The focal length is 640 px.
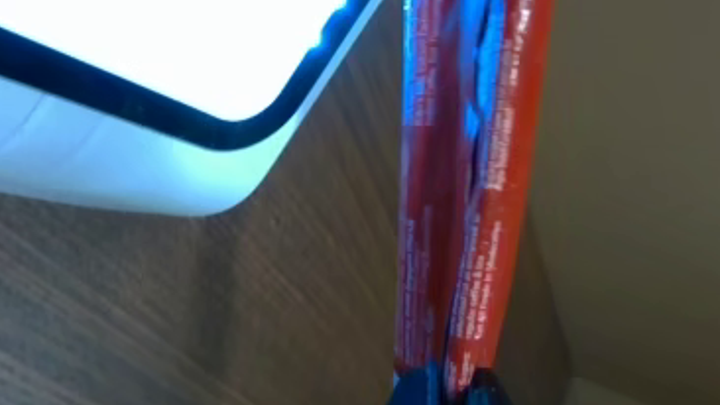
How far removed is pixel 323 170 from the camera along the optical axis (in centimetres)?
27.0

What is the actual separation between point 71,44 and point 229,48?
29 mm

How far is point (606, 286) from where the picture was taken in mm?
515

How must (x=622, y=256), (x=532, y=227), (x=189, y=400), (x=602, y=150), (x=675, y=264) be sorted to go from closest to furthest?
(x=189, y=400), (x=602, y=150), (x=675, y=264), (x=622, y=256), (x=532, y=227)

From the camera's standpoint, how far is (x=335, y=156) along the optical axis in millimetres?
274

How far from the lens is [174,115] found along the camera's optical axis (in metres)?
0.120

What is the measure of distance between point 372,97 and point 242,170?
0.511 feet

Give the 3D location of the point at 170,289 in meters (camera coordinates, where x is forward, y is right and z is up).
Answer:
(0.220, -0.060, -0.028)

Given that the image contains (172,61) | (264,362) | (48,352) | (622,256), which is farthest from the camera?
(622,256)

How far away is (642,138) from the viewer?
1.120ft

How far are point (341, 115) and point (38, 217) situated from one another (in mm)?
126

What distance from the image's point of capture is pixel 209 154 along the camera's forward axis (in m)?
0.130

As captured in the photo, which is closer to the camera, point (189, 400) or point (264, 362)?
point (189, 400)

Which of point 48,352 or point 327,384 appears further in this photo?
point 327,384

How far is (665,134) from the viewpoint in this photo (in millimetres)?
328

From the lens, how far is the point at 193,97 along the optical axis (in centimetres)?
12.1

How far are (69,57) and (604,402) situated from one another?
74.1 centimetres

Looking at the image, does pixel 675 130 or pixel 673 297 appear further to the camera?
pixel 673 297

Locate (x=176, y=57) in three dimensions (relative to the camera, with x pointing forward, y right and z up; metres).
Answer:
(0.115, -0.032, 0.025)

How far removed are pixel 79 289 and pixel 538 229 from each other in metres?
0.374

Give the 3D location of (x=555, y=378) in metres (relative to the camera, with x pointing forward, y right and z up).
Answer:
(0.680, 0.213, -0.191)

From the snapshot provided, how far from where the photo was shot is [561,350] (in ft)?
2.229

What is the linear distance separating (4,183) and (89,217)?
0.073m
